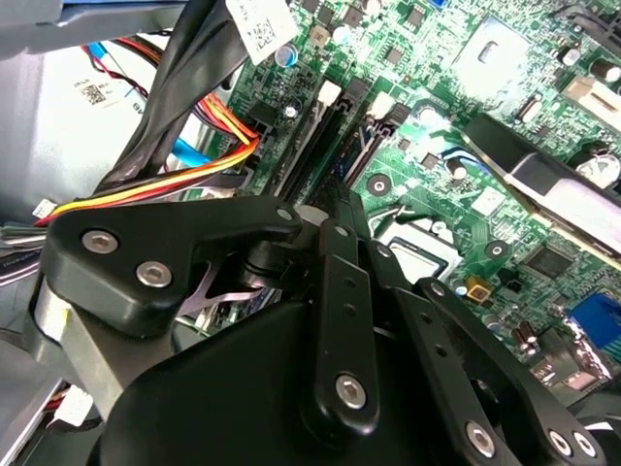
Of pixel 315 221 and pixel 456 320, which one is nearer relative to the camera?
pixel 456 320

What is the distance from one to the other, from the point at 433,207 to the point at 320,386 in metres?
0.147

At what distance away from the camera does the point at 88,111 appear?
0.193m

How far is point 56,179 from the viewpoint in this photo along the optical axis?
0.212 meters

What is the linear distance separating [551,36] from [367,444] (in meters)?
0.165

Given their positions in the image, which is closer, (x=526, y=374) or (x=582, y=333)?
(x=526, y=374)

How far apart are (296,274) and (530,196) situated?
0.240 feet

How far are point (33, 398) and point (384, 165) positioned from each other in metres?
0.179

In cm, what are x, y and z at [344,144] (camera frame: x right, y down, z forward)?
(1.6, -3.8, 16.9)

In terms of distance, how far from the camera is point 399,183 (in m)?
0.186

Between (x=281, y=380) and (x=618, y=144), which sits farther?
(x=618, y=144)

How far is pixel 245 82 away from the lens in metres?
0.164

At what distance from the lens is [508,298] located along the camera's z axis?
22.1 centimetres

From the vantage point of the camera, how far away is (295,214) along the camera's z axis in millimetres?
122

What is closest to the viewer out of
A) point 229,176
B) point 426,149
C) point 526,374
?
point 526,374

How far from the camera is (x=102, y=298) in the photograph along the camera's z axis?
0.227 ft

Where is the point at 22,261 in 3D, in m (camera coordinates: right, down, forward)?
(-0.111, 0.012, 0.147)

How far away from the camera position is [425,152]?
0.581 feet

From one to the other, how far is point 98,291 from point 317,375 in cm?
4.2

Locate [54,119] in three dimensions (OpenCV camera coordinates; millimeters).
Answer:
(-131, -57, 195)

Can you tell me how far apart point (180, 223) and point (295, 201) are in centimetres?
10.1

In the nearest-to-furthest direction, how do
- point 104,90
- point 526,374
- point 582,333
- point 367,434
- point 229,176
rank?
1. point 367,434
2. point 526,374
3. point 104,90
4. point 229,176
5. point 582,333

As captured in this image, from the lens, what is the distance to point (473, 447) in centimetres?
6.3
